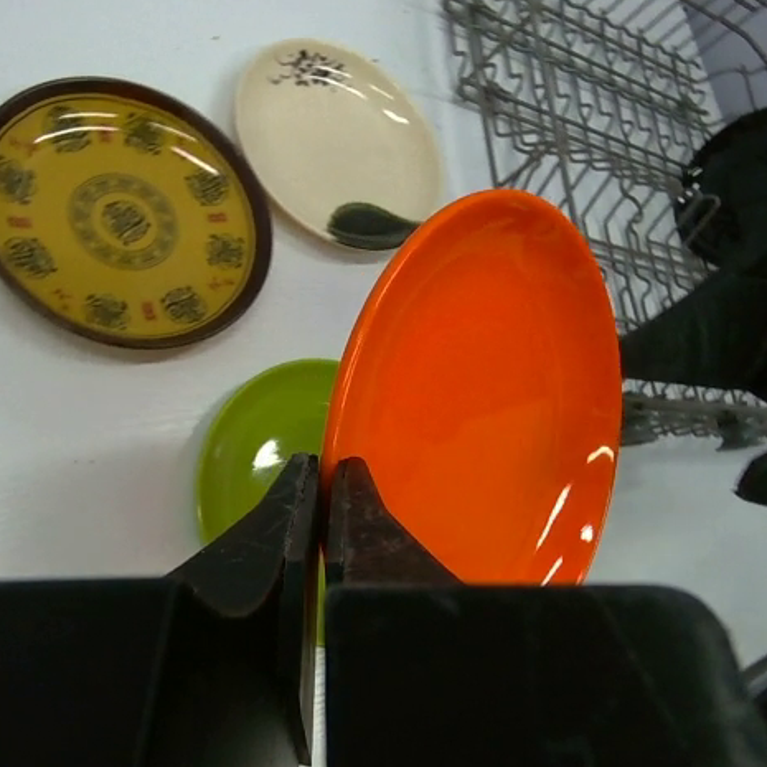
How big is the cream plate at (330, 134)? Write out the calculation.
Physical size ≈ 12.7 cm
Edge pixels: (264, 50), (391, 214)
Apparent size = √((391 − 264)² + (214 − 50)²) = 207 px
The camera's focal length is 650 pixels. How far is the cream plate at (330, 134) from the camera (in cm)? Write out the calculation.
Distance from the camera = focal length × physical size / apparent size = 650 × 12.7 / 207 = 39.9 cm
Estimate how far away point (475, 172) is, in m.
0.49
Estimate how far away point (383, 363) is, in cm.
16.2
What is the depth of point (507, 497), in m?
0.21
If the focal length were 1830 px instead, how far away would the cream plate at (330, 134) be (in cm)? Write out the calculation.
Distance from the camera = focal length × physical size / apparent size = 1830 × 12.7 / 207 = 112.3 cm
